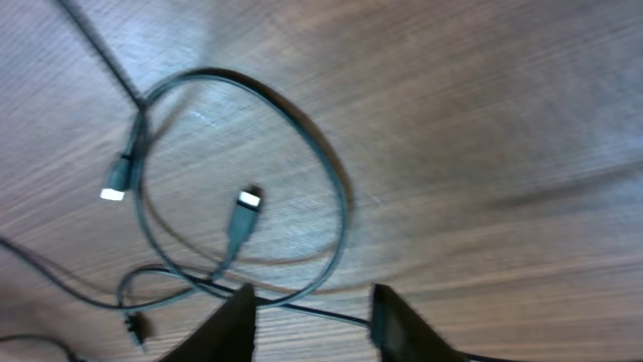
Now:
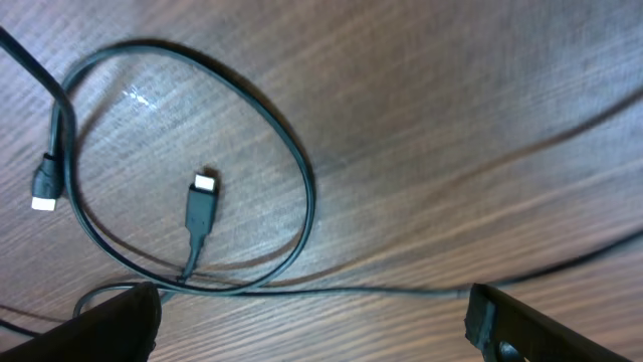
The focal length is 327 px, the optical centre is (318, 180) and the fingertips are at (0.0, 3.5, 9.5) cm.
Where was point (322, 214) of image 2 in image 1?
[350, 243]
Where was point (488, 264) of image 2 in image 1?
[503, 318]
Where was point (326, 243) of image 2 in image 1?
[349, 269]
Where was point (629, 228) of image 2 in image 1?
out of view
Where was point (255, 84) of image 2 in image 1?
[314, 123]
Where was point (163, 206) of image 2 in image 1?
[209, 212]
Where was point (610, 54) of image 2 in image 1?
out of view
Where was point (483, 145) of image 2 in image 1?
[514, 209]
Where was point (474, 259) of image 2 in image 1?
[489, 311]
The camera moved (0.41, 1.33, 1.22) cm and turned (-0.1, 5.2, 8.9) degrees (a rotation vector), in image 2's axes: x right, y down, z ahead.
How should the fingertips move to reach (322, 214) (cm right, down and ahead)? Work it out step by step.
In image 1: (350, 243)
Lens distortion: small
Without the rotation = (350, 243) rotated by (0.1, -5.2, -8.9) degrees = (330, 239)
Disparity in y = 239 - 214 = 25 px
Pixels from centre = 239 - 180 = 59 px
Depth = (focal length * move down - pixels from centre * move ahead) / disparity = (327 * 1.33 - 59 * 1.22) / 25 = (434.91 - 71.98) / 25 = 362.93 / 25 = 14.5 cm
Right of the camera = (x - centre x) * depth / focal length = (322 - 318) * 14.5 / 327 = 0.2 cm
Down from the camera = (y - centre y) * depth / focal length = (214 - 180) * 14.5 / 327 = 1.5 cm
Offset = (right, down, depth) - fingertips = (0.2, 1.5, 14.5) - (0.0, 3.5, 9.5) = (0.2, -2.0, 5.0) cm
Is that point where the fingertips would close? no
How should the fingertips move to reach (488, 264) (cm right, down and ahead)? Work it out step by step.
In image 1: (503, 318)
Lens distortion: small
Without the rotation = (503, 318) rotated by (0.1, -5.2, -8.9) degrees = (483, 284)
Disparity in y = 284 - 264 = 20 px
Pixels from centre = 284 - 180 = 104 px
Depth = (focal length * move down - pixels from centre * move ahead) / disparity = (327 * 1.33 - 104 * 1.22) / 20 = (434.91 - 126.88) / 20 = 308.03 / 20 = 15.4 cm
Right of the camera = (x - centre x) * depth / focal length = (488 - 318) * 15.4 / 327 = 8.0 cm
Down from the camera = (y - centre y) * depth / focal length = (264 - 180) * 15.4 / 327 = 4.0 cm
Offset = (right, down, depth) - fingertips = (8.0, 4.0, 15.4) - (0.0, 3.5, 9.5) = (8.0, 0.5, 5.9) cm
Is that point where the fingertips would close? no
